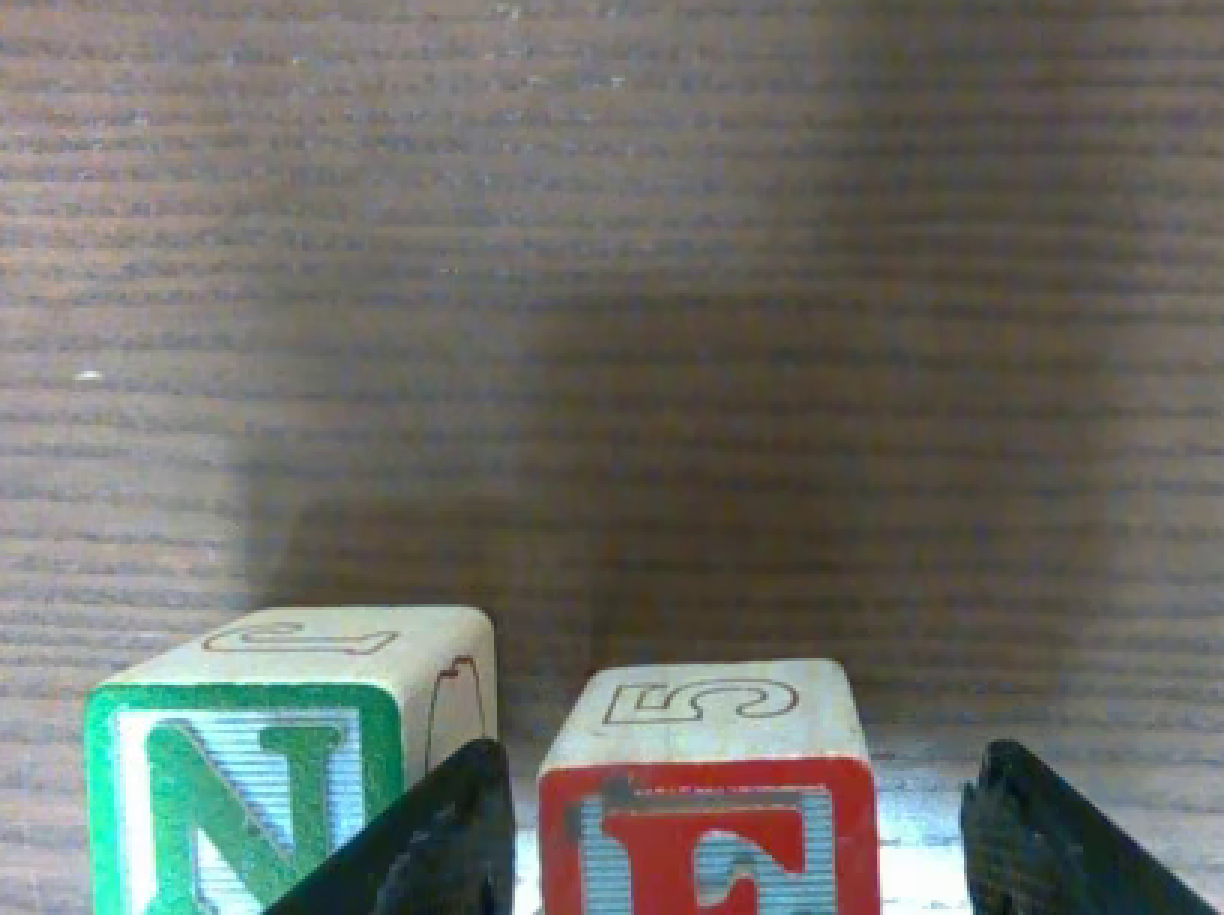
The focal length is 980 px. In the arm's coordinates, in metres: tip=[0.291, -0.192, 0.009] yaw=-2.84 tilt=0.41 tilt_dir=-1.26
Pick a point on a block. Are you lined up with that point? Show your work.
Block: pixel (707, 787)
Where the gripper would land: (722, 799)
Error right in the picture ~ -0.002 m
Error up in the picture ~ 0.005 m
Picture right, in the arm's axes = (cos(yaw), sin(yaw)) = (cos(-2.84), sin(-2.84)) = (-0.955, -0.297)
Picture up, in the arm's axes = (-sin(yaw), cos(yaw)) = (0.297, -0.955)
Move = error right * picture right + error up * picture up = -0.002 * (-0.955, -0.297) + 0.005 * (0.297, -0.955) = (0.003, -0.004) m
New position = tip + move = (0.291, -0.192) + (0.003, -0.004) = (0.294, -0.196) m
Length of the move = sqrt(0.003**2 + (-0.004)**2) = 0.005 m
Lined up (within 0.02 m)? 0.005 < 0.02, so yes
